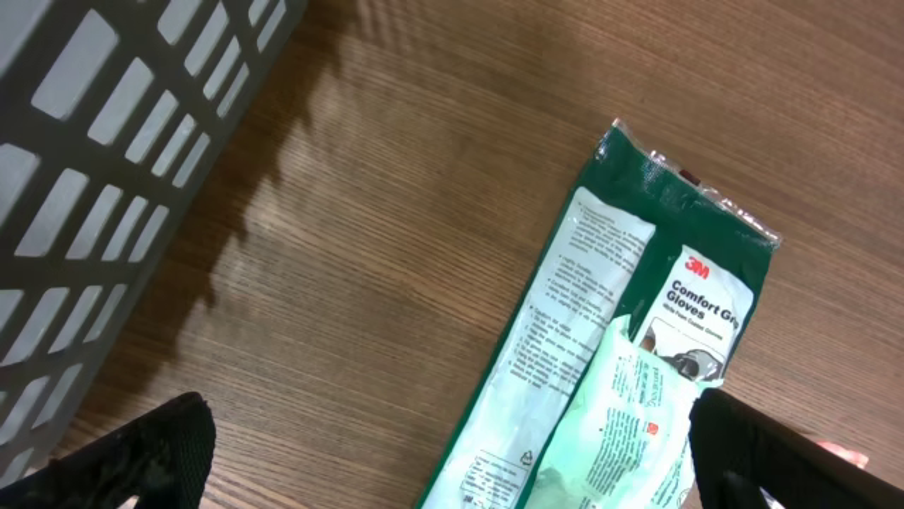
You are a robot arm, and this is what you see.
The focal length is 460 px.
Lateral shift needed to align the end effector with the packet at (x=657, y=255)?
12.0 cm to the right
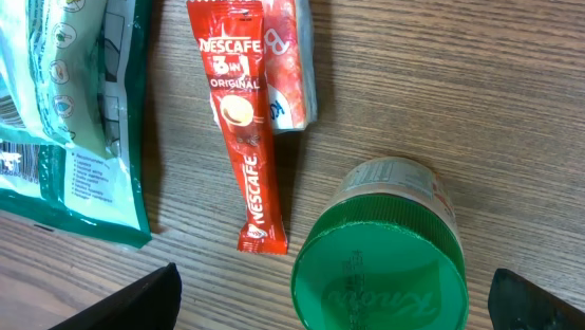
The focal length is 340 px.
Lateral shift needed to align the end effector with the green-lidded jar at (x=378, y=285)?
1.6 cm to the right
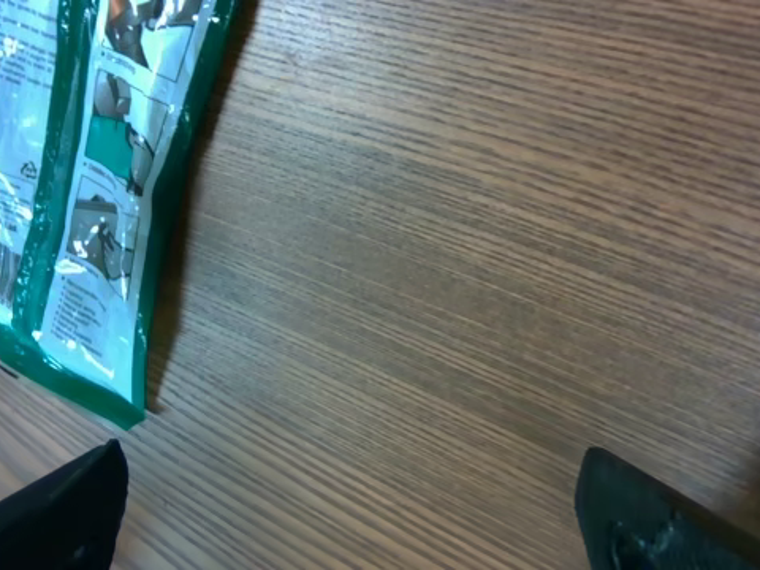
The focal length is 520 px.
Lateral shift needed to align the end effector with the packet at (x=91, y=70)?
11.1 cm to the left
